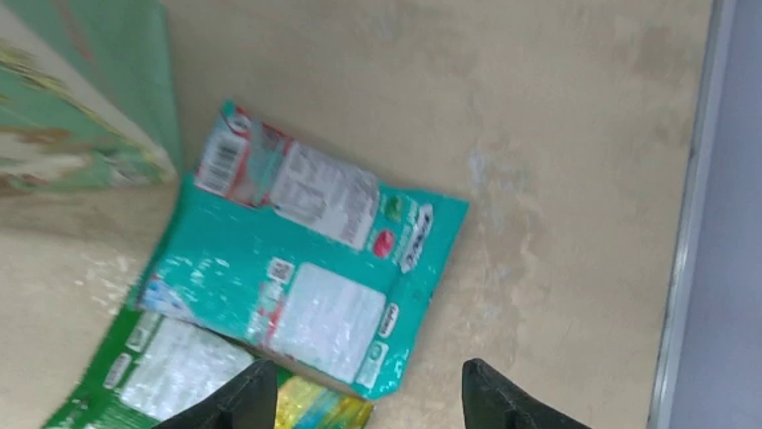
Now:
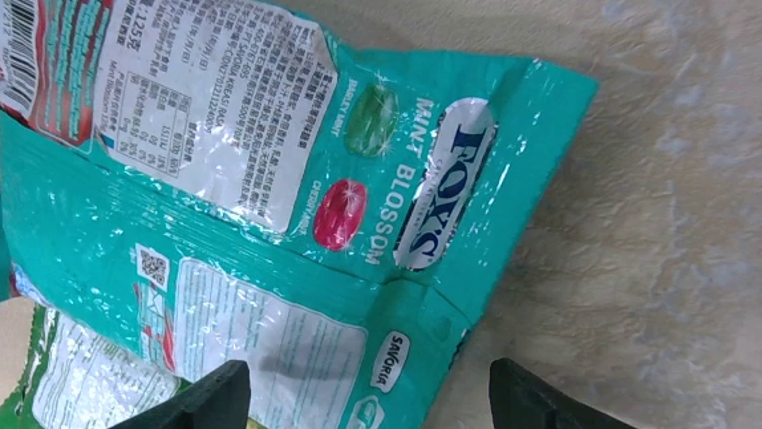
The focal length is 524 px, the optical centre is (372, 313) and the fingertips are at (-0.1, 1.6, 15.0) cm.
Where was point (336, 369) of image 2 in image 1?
[370, 320]
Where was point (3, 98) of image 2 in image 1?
[199, 185]
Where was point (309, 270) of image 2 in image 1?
[368, 267]
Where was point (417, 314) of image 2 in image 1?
[404, 291]
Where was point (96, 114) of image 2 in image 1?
[272, 195]
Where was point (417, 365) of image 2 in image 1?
[404, 317]
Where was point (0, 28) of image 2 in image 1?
[208, 155]
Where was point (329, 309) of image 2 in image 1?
[374, 285]
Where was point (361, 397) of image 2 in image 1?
[373, 343]
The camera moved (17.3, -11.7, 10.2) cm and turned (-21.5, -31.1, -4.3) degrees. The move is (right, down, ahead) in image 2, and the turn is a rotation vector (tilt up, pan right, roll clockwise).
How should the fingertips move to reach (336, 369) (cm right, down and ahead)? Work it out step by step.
In image 1: (370, 320)
Lens distortion: small
Without the rotation = (370, 320) rotated by (21.5, 31.1, 4.3) degrees = (710, 105)
Disparity in x = 710 - 336 = 374 px
Pixels from centre = 710 - 372 = 338 px
Depth = (focal length × move right - pixels from centre × move ahead) / disparity = (524 × 17.3 - 338 × 10.2) / 374 = (9065.2 - 3447.6) / 374 = 5617.6 / 374 = 15.0 cm
Right of the camera = (x - centre x) × depth / focal length = (336 - 372) × 15.0 / 524 = -1.0 cm
Down from the camera = (y - centre y) × depth / focal length = (369 - 313) × 15.0 / 524 = 1.6 cm
Offset = (right, down, depth) - fingertips = (-1.0, 1.6, 15.0) - (-0.1, 1.6, 15.0) = (-0.9, 0.0, 0.0) cm
Between the fingers? yes
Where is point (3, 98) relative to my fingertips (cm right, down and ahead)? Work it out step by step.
In image 1: (199, 185)
Lens distortion: small
Without the rotation = (199, 185) rotated by (21.5, 31.1, 4.3) degrees = (511, -58)
Disparity in x = 511 - 3 = 508 px
Pixels from centre = 511 - 372 = 139 px
Depth = (focal length × move right - pixels from centre × move ahead) / disparity = (524 × 17.3 - 139 × 10.2) / 508 = (9065.2 - 1417.8) / 508 = 7647.4 / 508 = 15.1 cm
Right of the camera ≈ -10.8 cm
Down from the camera ≈ -6.3 cm
Offset = (right, down, depth) - fingertips = (-10.8, -6.3, 15.1) - (-0.1, 1.6, 15.0) = (-10.7, -7.9, 0.1) cm
Between the fingers? no
